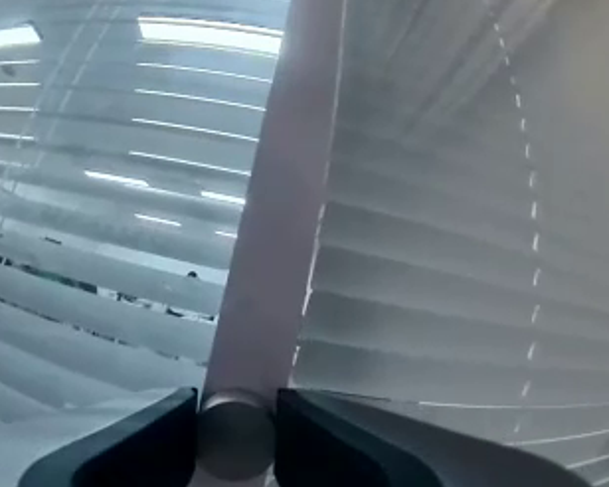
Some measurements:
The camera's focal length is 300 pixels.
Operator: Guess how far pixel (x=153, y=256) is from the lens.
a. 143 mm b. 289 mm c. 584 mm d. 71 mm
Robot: a
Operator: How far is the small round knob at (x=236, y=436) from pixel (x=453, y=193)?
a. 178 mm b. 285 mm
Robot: a
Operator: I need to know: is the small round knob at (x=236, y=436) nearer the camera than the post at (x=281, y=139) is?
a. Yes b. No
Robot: a
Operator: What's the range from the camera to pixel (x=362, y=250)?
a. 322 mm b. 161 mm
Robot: b
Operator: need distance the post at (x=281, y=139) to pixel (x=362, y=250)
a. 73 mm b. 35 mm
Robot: a
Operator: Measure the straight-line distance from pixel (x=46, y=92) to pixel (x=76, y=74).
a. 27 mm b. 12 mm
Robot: a
